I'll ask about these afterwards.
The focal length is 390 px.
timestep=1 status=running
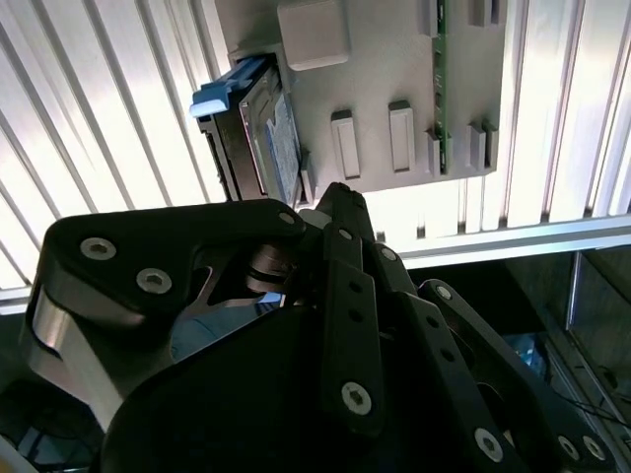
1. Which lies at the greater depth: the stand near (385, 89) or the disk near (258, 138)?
stand
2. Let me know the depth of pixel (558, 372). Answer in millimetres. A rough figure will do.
1322
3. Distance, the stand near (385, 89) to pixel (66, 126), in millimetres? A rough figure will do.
278
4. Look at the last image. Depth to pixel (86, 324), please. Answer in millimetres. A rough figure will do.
73
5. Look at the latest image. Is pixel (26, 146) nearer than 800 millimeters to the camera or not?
yes
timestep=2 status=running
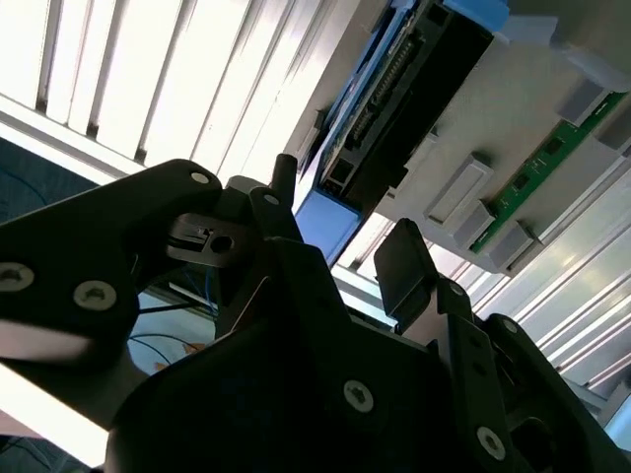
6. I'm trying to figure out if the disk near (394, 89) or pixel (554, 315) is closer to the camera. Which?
disk near (394, 89)
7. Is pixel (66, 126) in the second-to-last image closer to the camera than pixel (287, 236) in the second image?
no
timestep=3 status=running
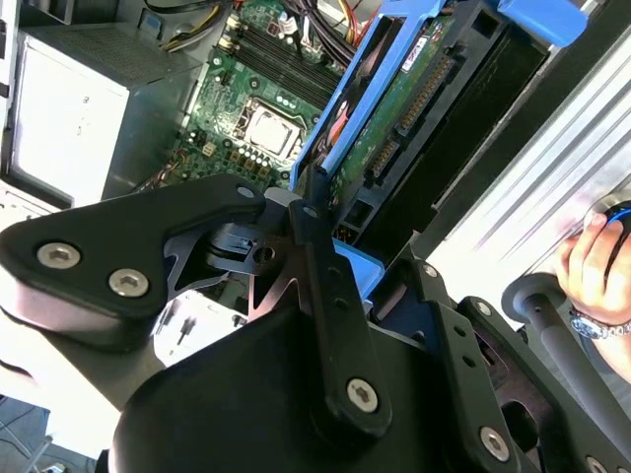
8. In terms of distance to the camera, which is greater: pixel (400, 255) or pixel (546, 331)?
pixel (546, 331)
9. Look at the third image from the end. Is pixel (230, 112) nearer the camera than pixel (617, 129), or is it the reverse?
pixel (230, 112)
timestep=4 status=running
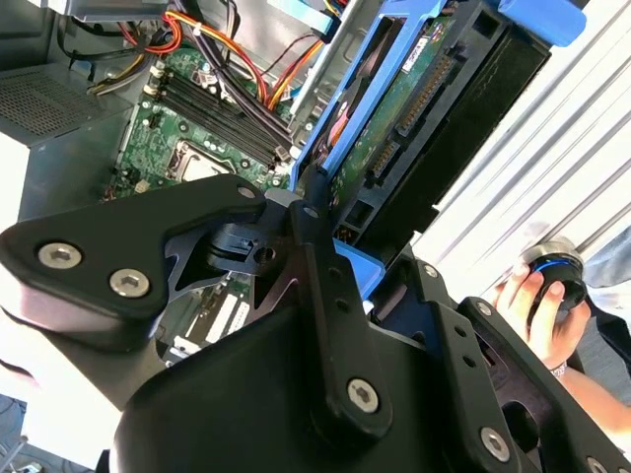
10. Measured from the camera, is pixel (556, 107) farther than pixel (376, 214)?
yes
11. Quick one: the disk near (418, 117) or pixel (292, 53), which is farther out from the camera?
pixel (292, 53)
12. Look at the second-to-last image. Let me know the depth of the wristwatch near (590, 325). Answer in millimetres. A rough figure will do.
511
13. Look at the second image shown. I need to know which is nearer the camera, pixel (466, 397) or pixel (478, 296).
pixel (466, 397)
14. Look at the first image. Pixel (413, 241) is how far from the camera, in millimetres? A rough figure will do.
394
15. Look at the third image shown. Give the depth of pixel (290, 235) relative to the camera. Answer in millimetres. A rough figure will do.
114
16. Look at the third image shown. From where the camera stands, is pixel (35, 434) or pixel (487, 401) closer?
pixel (487, 401)
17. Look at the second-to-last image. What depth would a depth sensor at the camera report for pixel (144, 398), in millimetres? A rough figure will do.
56
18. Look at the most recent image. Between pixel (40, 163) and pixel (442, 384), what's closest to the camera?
pixel (442, 384)
